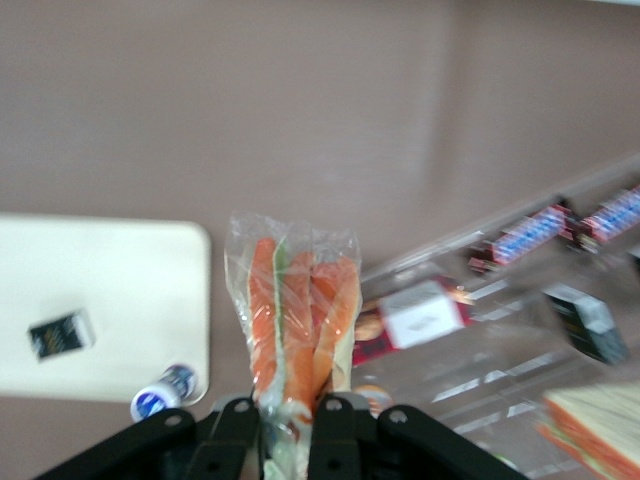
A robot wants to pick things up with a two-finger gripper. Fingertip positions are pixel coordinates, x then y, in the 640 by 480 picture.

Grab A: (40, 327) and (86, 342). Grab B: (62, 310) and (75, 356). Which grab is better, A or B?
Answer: B

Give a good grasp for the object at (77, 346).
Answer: [[55, 311], [73, 357]]

